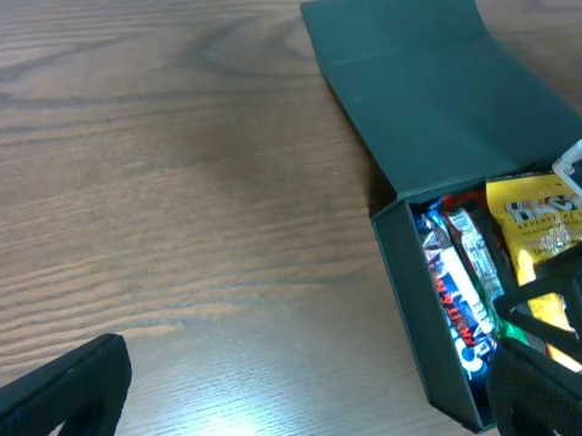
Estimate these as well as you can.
To be horizontally centred in the photo, the box seen at column 461, row 120 would need to move left.
From the yellow packet seen at column 547, row 219, the jaws are off to the left as seen in the photo.
Toward the yellow packet seen at column 547, row 219, the box seen at column 461, row 120 must move in the image in this vertical direction: down.
